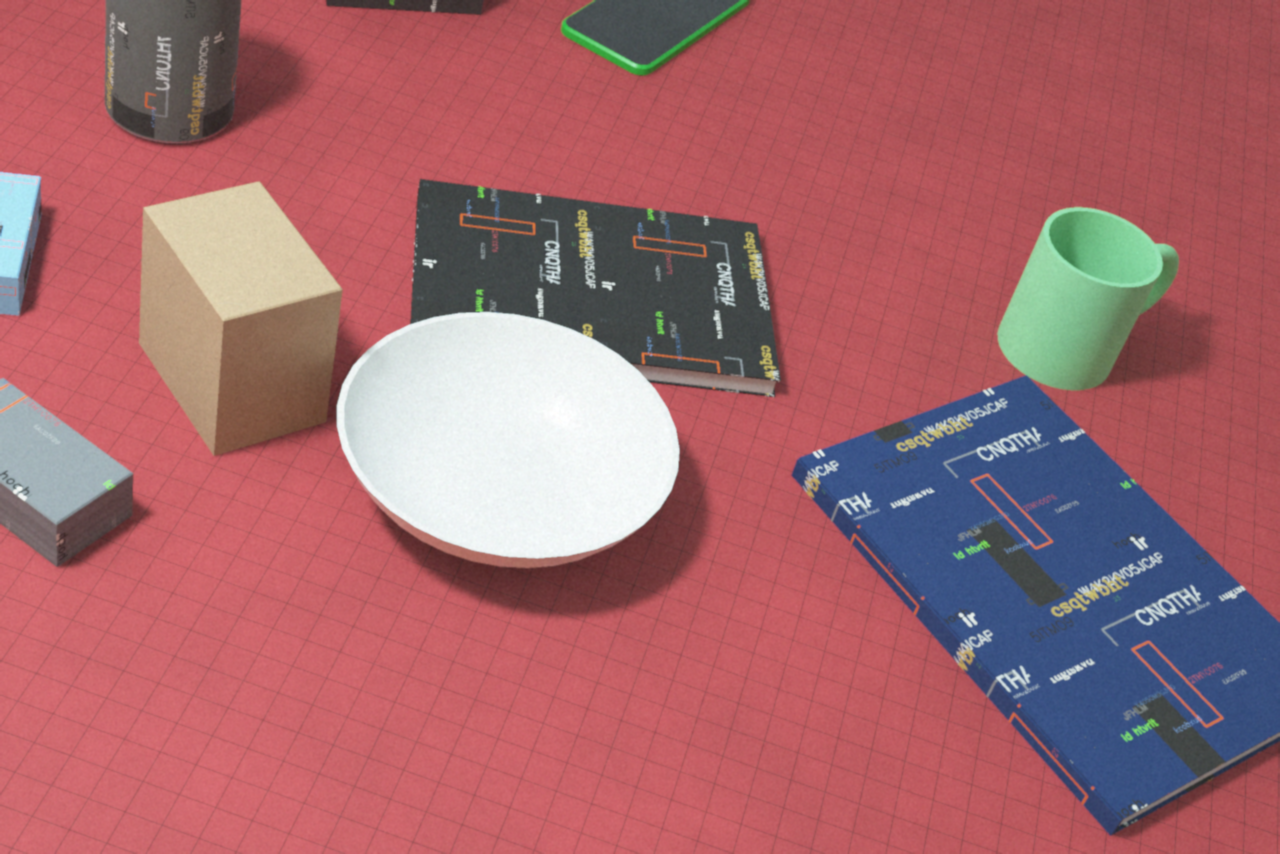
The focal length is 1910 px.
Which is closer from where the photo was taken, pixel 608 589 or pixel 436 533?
pixel 436 533

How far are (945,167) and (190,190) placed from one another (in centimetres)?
48.7

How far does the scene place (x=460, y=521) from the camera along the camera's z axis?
36.77 inches

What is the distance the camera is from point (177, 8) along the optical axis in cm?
103.6

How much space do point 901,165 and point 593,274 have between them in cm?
27.0

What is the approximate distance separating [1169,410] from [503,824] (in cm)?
50.6

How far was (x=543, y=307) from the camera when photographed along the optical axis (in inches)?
41.22

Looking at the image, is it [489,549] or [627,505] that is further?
[627,505]

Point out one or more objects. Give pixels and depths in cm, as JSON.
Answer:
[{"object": "box", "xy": [237, 316], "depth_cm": 87.9}, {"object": "mug", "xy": [1079, 309], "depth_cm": 107.0}]

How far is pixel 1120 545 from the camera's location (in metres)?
1.00

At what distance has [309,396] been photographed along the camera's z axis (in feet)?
3.11

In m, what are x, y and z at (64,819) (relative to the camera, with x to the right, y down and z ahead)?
(-0.235, 0.160, 0.778)

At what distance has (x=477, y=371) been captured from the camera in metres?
0.99

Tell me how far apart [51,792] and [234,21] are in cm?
47.4

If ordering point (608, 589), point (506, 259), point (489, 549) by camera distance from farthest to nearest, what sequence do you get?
point (506, 259) > point (608, 589) > point (489, 549)

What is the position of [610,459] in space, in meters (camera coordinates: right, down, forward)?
(-0.015, 0.017, 0.972)

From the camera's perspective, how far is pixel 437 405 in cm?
97.9

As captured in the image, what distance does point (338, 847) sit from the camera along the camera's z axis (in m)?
0.80
